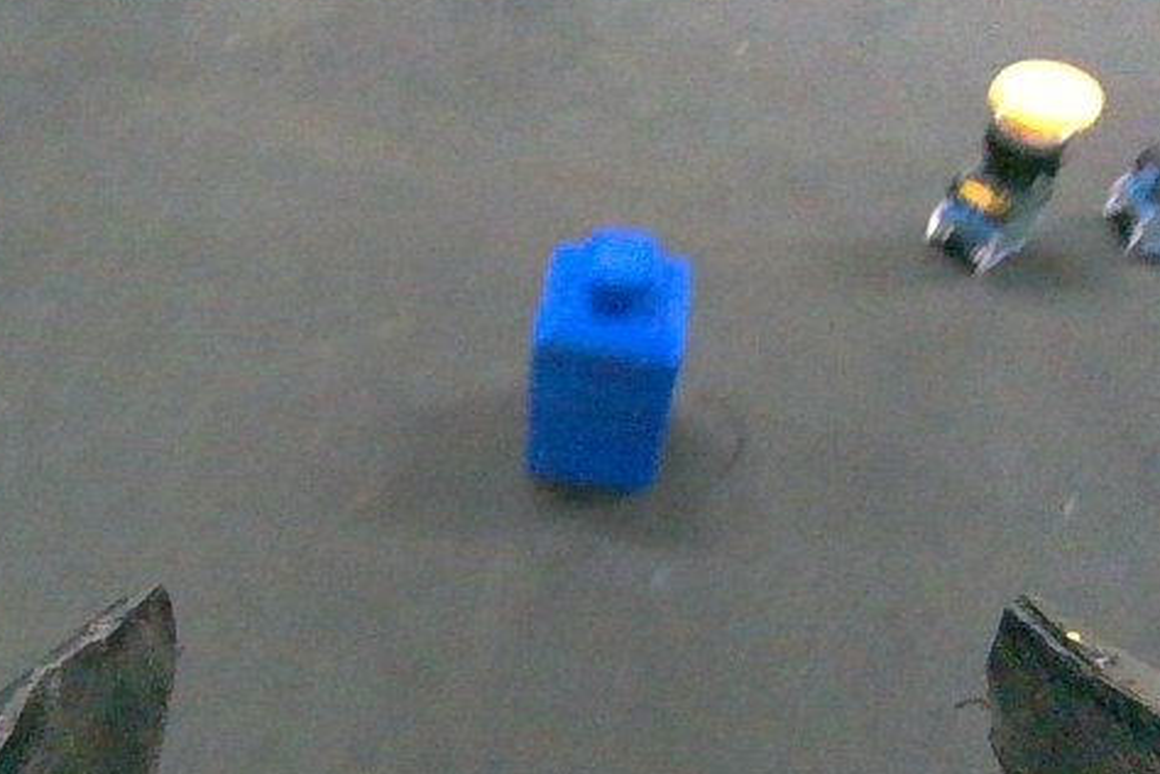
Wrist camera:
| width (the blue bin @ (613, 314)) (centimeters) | 4.3 |
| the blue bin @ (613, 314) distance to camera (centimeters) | 30.1 |
